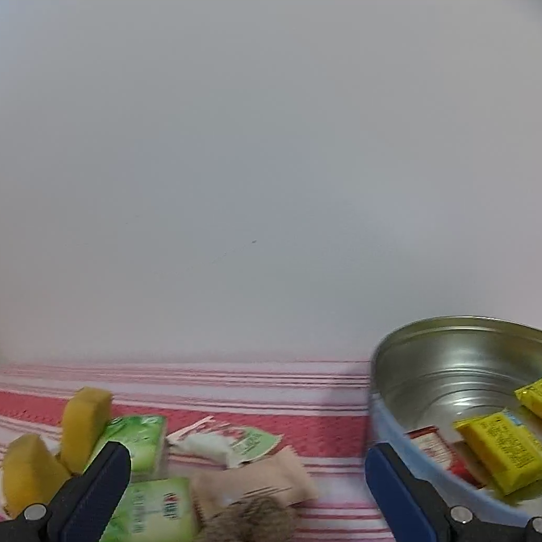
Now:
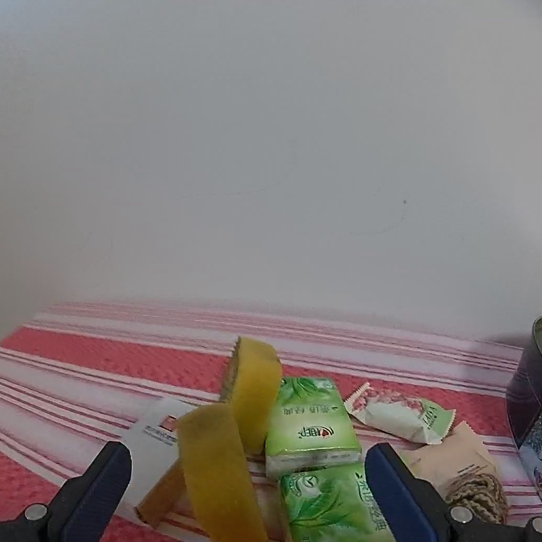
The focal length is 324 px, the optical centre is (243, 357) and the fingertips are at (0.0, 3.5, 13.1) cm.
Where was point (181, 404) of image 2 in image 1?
[56, 442]
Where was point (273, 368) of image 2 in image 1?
[92, 409]
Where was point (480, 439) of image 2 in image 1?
[302, 462]
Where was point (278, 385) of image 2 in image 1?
[107, 423]
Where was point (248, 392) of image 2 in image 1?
[72, 427]
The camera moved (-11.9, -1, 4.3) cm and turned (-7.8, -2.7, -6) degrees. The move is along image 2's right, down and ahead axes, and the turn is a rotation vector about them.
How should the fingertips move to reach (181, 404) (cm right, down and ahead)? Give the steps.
Match in image 1: (56, 442)
Lens distortion: too large to triangulate
Depth: about 21.7 cm
Right of the camera = (x - centre x) * depth / focal length = (181 - 243) * 21.7 / 324 = -4.2 cm
Down from the camera = (y - centre y) * depth / focal length = (404 - 357) * 21.7 / 324 = 3.1 cm
From the fingertips = (right, down, depth) - fingertips = (-4.2, 3.1, 21.7) - (0.0, 3.5, 13.1) = (-4.2, -0.4, 8.6) cm
If I closed now, would that point be between the fingertips? no
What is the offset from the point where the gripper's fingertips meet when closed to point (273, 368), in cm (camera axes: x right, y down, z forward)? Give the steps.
Match in image 1: (92, 409)
Lens distortion: too large to triangulate
Depth: about 17.5 cm
Right of the camera = (x - centre x) * depth / focal length = (273 - 243) * 17.5 / 324 = 1.6 cm
Down from the camera = (y - centre y) * depth / focal length = (368 - 357) * 17.5 / 324 = 0.6 cm
From the fingertips = (right, down, depth) - fingertips = (1.6, 0.6, 17.5) - (0.0, 3.5, 13.1) = (1.6, -2.9, 4.4) cm
If I closed now, would that point be between the fingertips? no
